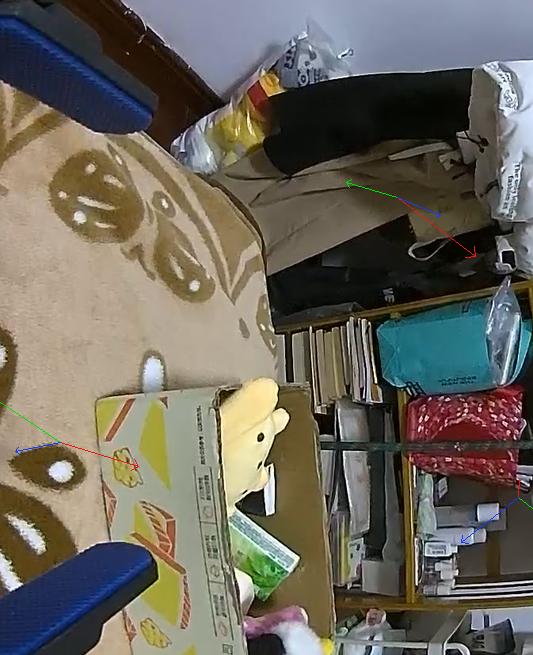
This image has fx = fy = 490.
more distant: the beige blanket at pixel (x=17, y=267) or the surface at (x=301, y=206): The surface at (x=301, y=206)
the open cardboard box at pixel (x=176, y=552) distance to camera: 29.2 cm
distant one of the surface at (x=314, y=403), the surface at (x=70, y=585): The surface at (x=314, y=403)
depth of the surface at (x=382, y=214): 104.8 cm
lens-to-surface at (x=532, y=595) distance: 80.3 cm
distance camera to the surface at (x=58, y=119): 35.1 cm
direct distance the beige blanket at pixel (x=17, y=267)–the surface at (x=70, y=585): 27.2 cm
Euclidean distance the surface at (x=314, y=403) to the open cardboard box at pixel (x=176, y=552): 84.4 cm
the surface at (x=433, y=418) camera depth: 99.0 cm
